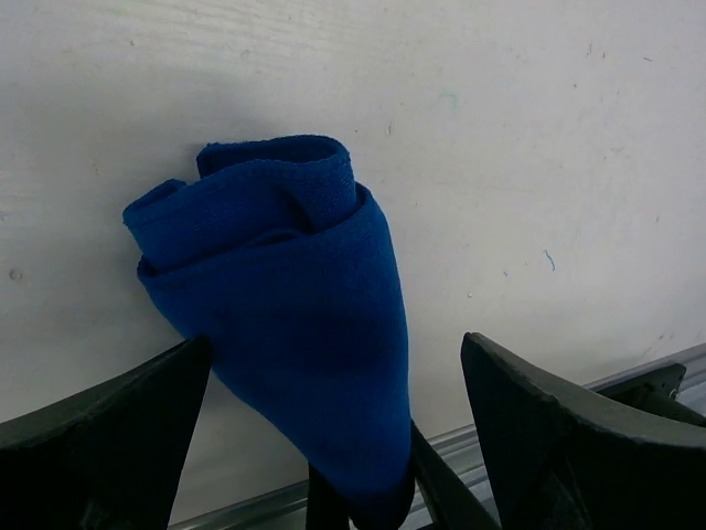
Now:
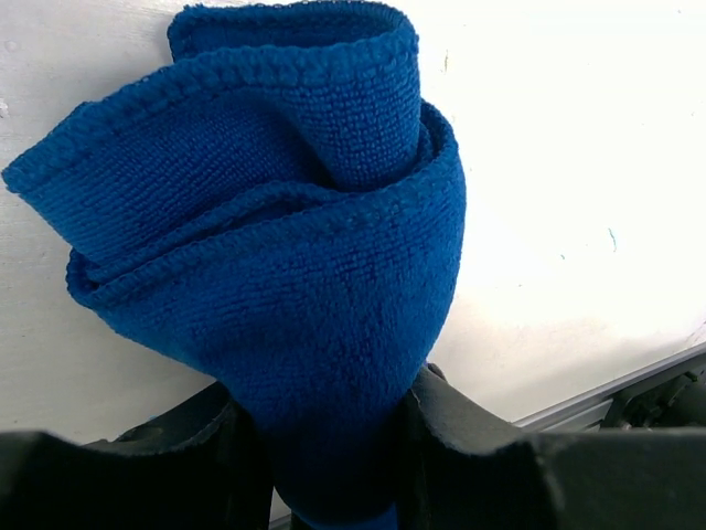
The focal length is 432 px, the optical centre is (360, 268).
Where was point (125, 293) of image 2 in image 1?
[179, 276]
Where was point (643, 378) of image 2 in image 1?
[607, 387]
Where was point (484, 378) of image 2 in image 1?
[449, 377]
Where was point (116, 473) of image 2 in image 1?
on the gripper
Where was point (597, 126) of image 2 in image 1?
[520, 170]
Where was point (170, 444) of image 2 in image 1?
on the gripper
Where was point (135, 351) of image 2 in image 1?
[170, 336]
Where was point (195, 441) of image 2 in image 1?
on the gripper
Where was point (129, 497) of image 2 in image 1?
on the gripper
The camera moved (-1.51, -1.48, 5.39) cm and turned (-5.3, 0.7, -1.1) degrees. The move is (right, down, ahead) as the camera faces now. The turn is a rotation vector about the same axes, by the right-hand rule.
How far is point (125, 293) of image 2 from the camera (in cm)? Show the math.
In image 1: (179, 276)
Lens distortion: small
Without the rotation = (179, 276) rotated by (5.3, -0.7, 1.1) degrees = (172, 232)
Parallax in y = 232 - 293 = -61 px
Pixels from centre = 232 - 268 = -36 px
Depth = (focal length * move down - pixels from centre * move ahead) / parallax = (432 * (-1.48) - (-36) * 5.39) / (-61) = (-639.36 - (-194.04)) / (-61) = -445.32 / (-61) = 7.3 cm
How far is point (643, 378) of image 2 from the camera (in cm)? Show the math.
In image 1: (607, 387)
Lens distortion: small
Without the rotation = (607, 387) rotated by (5.3, -0.7, 1.1) degrees = (593, 349)
Parallax in x = 593 - 643 = -50 px
Pixels from centre = 593 - 360 = 233 px
Depth = (focal length * move right - pixels from centre * move ahead) / parallax = (432 * (-1.51) - 233 * 5.39) / (-50) = (-652.32 - 1255.87) / (-50) = -1908.19 / (-50) = 38.2 cm
